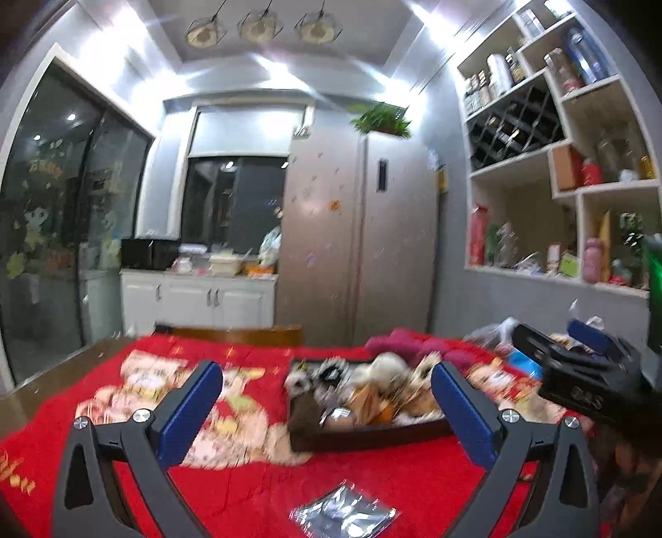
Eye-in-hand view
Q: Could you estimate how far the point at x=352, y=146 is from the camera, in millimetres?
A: It's roughly 1294 mm from the lens.
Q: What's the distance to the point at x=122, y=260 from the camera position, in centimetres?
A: Approximately 158.8 cm.
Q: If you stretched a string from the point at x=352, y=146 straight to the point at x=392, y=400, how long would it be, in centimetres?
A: Somewhere around 136.0 cm.
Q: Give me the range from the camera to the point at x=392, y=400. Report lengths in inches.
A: It's about 13.1 in away.
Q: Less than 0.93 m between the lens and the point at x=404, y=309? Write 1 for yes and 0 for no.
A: 0
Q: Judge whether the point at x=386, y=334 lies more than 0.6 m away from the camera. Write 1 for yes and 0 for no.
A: 1
